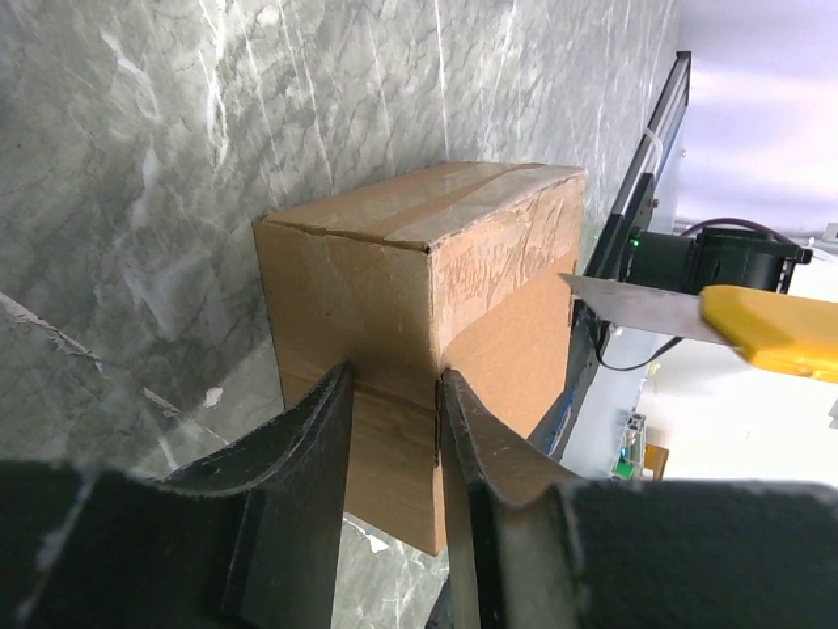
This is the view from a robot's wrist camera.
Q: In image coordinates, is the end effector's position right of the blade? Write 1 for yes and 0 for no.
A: 0
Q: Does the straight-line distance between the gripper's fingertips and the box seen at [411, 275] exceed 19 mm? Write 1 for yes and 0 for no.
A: 1
